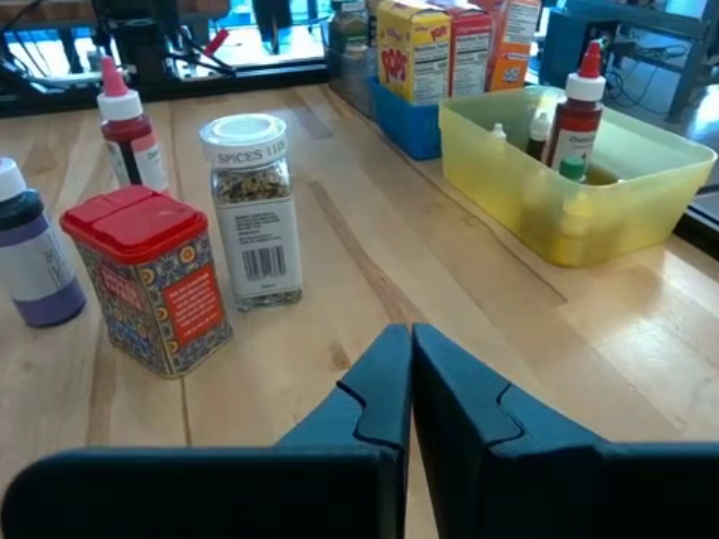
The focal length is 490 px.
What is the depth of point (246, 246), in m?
0.273
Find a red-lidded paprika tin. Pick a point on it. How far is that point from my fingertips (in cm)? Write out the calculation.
Where the fingertips would meet: at (420, 353), depth ~ 10.9 cm
Red-lidded paprika tin: at (149, 279), depth ~ 22.1 cm
Ahead = object depth - fingertip depth = 22.1 - 10.9 = 11.2 cm
Right of the fingertips ~ -11.2 cm
Down from the fingertips ~ -1.4 cm
Straight-line distance = sqrt(ahead**2 + right**2 + down**2) = sqrt(11.2**2 + (-11.2)**2 + (-1.4)**2) = 15.9 cm
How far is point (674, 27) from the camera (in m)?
2.557
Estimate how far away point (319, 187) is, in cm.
43.4
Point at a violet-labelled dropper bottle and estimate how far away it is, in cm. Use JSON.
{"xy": [14, 244], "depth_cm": 25.5}
